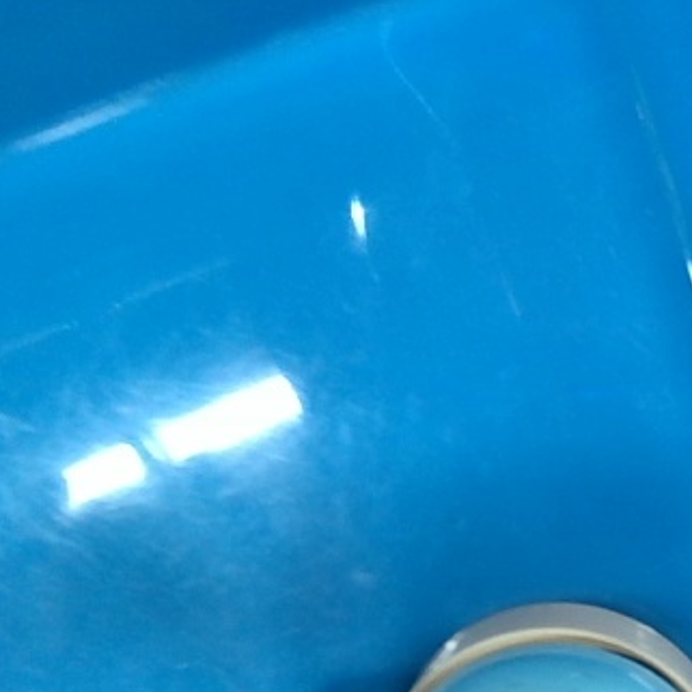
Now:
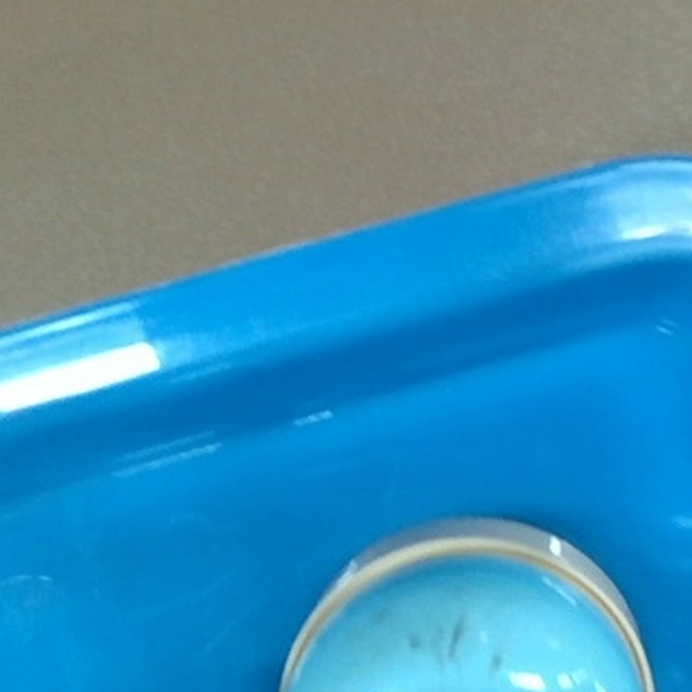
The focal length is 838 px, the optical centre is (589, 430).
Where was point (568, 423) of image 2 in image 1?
[457, 55]
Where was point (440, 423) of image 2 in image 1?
[333, 64]
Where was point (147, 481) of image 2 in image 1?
[64, 142]
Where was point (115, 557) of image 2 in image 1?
[37, 219]
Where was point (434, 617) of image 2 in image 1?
moved
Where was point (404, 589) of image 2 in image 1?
moved
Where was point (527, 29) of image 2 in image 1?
out of view
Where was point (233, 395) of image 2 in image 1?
[114, 5]
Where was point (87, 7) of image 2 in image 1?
out of view
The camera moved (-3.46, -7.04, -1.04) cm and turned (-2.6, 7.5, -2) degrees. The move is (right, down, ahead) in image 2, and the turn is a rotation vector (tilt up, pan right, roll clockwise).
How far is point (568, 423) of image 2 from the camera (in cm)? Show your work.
Match in image 1: (457, 55)
Lens distortion: small
Without the rotation = (457, 55) rotated by (2.6, -7.5, 2) degrees = (352, -10)
Shift in y = -10 − 423 = -433 px
Pixels from centre = -10 − 430 = -440 px
Depth = (focal length × move down − pixels from centre × move ahead) ÷ shift = (838 × (-7.04) − (-440) × (-1.04)) ÷ (-433) = (-5899.52 − 457.6) ÷ (-433) = -6357.12 ÷ (-433) = 14.7 cm
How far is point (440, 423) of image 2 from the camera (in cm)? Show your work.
Match in image 1: (333, 64)
Lens distortion: small
Without the rotation = (333, 64) rotated by (2.6, -7.5, 2) degrees = (215, -14)
Shift in y = -14 − 423 = -437 px
Pixels from centre = -14 − 430 = -444 px
Depth = (focal length × move down − pixels from centre × move ahead) ÷ shift = (838 × (-7.04) − (-444) × (-1.04)) ÷ (-437) = (-5899.52 − 461.76) ÷ (-437) = -6361.28 ÷ (-437) = 14.6 cm
